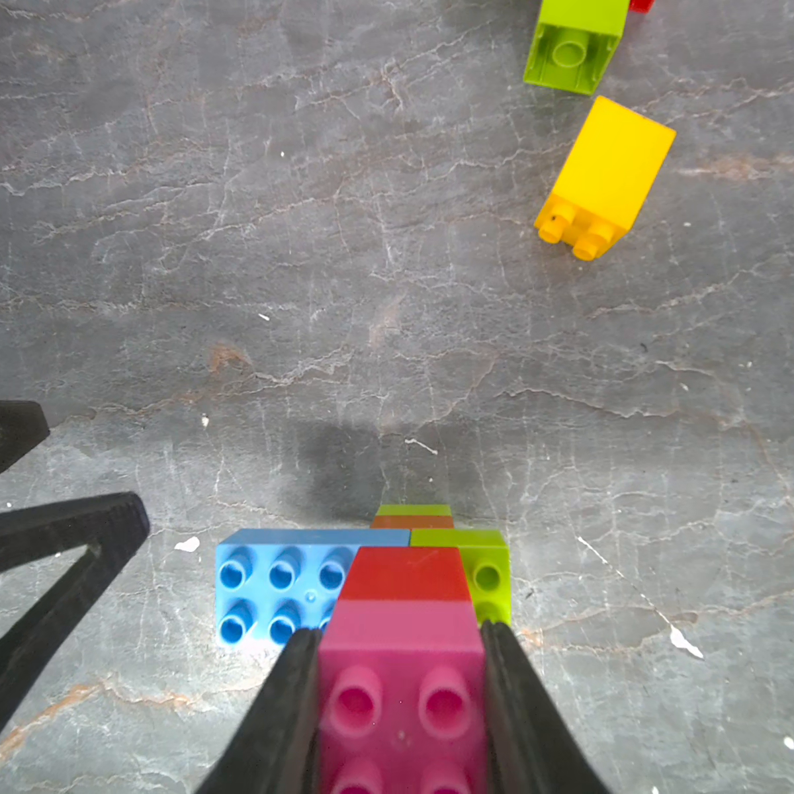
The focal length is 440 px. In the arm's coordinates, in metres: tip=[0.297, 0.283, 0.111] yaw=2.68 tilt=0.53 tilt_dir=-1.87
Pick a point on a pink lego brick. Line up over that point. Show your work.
Pink lego brick: at (401, 652)
Spot straight below the gripper: (402, 648)
Gap right in the picture ≈ 0.001 m
Gap up in the picture ≈ 0.005 m
Picture right, in the arm's axes = (cos(yaw), sin(yaw)) = (cos(2.68), sin(2.68)) = (-0.895, 0.445)
Picture up, in the arm's axes = (-sin(yaw), cos(yaw)) = (-0.445, -0.895)
Move = gap right × picture right + gap up × picture up = 0.001 × (-0.895, 0.445) + 0.005 × (-0.445, -0.895) = (-0.003, -0.004) m
New position = tip + move = (0.297, 0.283) + (-0.003, -0.004) = (0.294, 0.279) m
Length of the move = √((-0.003)² + (-0.004)²) = 0.005 m
Already lined up (within 0.02 m)? 0.005 < 0.02, so yes
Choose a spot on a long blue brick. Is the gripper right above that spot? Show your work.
Long blue brick: at (282, 572)
Spot straight below the gripper: (402, 648)
Gap right in the picture ≈ -0.043 m
Gap up in the picture ≈ 0.000 m
Picture right, in the arm's axes = (cos(yaw), sin(yaw)) = (cos(2.68), sin(2.68)) = (-0.895, 0.445)
Picture up, in the arm's axes = (-sin(yaw), cos(yaw)) = (-0.445, -0.895)
Move = gap right × picture right + gap up × picture up = -0.043 × (-0.895, 0.445) + 0.000 × (-0.445, -0.895) = (0.038, -0.019) m
New position = tip + move = (0.297, 0.283) + (0.038, -0.019) = (0.335, 0.264) m
Length of the move = √(0.038² + (-0.019)²) = 0.042 m
Lined up (within 0.02 m)? 0.042 ≥ 0.02, so no
